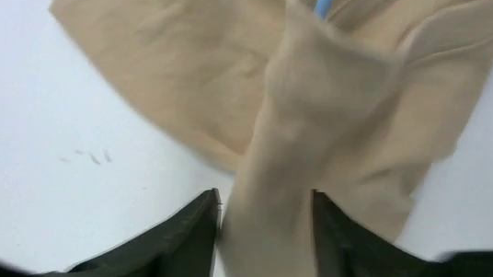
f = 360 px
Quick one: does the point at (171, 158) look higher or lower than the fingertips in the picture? higher
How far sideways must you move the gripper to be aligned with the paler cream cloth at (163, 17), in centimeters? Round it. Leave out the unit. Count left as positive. +11
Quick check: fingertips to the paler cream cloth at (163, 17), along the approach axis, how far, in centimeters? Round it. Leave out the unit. 27
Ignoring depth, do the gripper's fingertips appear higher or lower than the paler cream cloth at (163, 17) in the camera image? lower
